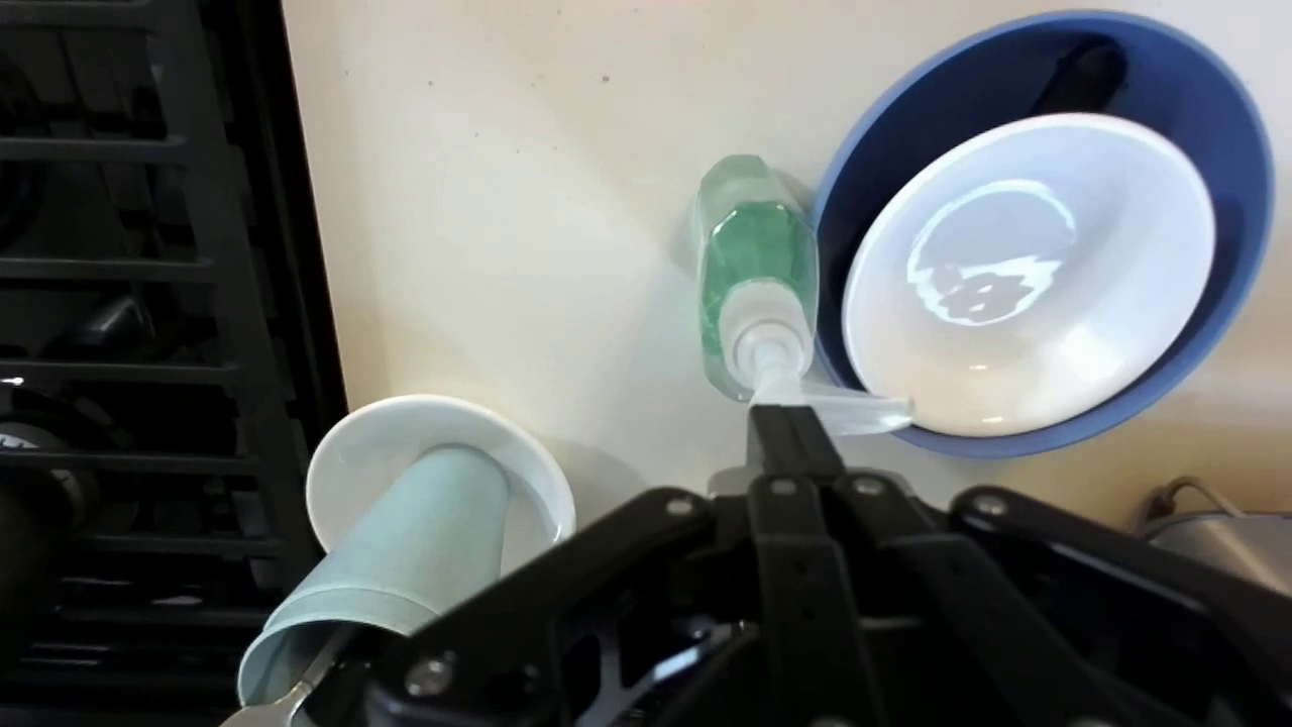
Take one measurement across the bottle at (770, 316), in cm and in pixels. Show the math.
True size ≈ 4.4 cm
Endpoints: (703, 355), (819, 289)
Size in pixels = √((819 - 703)² + (355 - 289)²) = 133 px
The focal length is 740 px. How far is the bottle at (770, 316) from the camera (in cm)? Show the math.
Distance from the camera = focal length · true size / size in pixels = 740 · 4.4 / 133 = 24.5 cm
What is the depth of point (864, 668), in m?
0.077
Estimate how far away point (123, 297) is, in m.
0.374
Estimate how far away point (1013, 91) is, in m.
0.284
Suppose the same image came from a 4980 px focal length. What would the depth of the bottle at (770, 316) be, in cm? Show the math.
Distance from the camera = focal length · true size / size in pixels = 4980 · 4.4 / 133 = 164.8 cm
